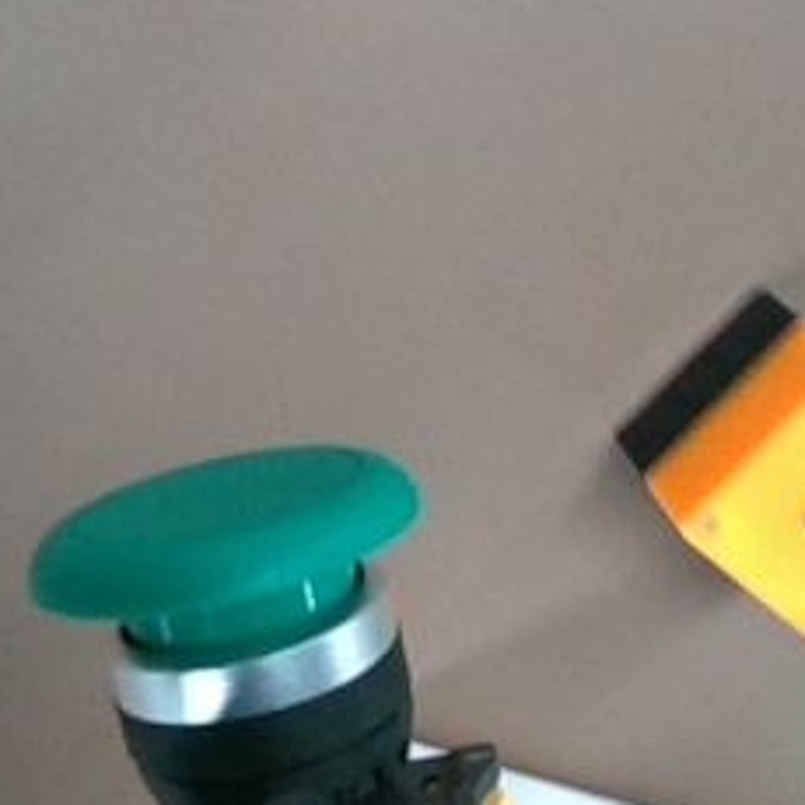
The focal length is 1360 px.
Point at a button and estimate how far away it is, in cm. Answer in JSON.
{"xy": [225, 547], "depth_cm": 12.8}
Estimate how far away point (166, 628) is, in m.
0.13
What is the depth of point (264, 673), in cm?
12.8
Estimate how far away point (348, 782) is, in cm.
13.5
